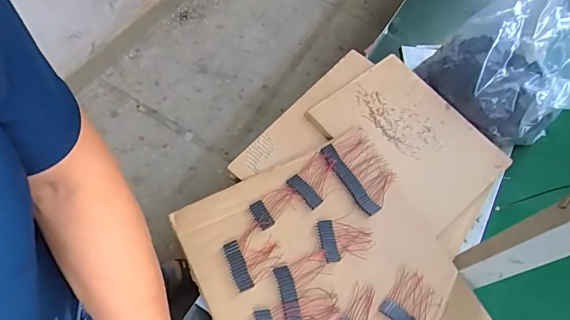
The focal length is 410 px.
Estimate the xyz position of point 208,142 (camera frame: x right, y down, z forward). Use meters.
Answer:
(-0.284, -0.063, 1.532)

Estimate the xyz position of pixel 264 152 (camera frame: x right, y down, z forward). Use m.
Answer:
(-0.033, -0.013, 0.677)

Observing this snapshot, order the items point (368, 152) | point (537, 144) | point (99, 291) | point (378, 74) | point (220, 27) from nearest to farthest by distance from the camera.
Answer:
point (99, 291) < point (368, 152) < point (378, 74) < point (537, 144) < point (220, 27)

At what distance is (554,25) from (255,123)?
3.447ft

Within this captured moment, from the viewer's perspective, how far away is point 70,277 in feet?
1.15

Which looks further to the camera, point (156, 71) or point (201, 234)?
point (156, 71)

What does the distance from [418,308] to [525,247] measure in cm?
16.6

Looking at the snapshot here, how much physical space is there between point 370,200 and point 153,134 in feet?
3.51

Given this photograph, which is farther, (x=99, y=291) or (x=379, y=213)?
(x=379, y=213)

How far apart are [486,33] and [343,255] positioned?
51.6 centimetres

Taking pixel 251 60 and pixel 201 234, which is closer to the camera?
pixel 201 234

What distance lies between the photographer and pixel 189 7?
5.767 feet

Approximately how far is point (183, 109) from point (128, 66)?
27.2 cm

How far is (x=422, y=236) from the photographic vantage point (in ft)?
2.06

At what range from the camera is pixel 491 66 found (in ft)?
2.46

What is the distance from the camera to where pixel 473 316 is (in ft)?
1.91

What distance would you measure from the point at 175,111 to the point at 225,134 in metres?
0.21

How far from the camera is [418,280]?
0.59 meters

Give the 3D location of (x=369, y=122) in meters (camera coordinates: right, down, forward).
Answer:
(0.147, -0.065, 0.724)

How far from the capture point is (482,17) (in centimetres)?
77.8

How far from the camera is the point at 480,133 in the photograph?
0.74 metres

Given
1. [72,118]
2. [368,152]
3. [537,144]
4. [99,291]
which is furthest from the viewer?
[537,144]

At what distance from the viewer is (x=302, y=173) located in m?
0.65
